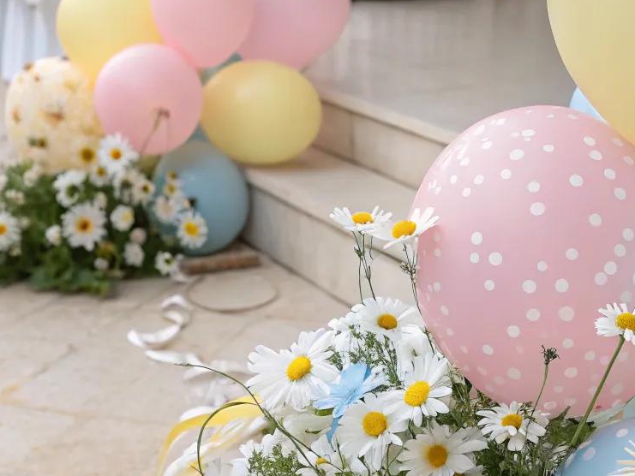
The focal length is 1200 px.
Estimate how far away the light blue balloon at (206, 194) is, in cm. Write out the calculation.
Endpoints: (184, 145), (235, 242)
Actual span ≈ 33.8 cm
Span in the image = √((235 − 184)² + (242 − 145)²) = 110 px
Depth = focal length × actual span ÷ span in the image = 1200 × 33.8 ÷ 110 = 368.7 cm
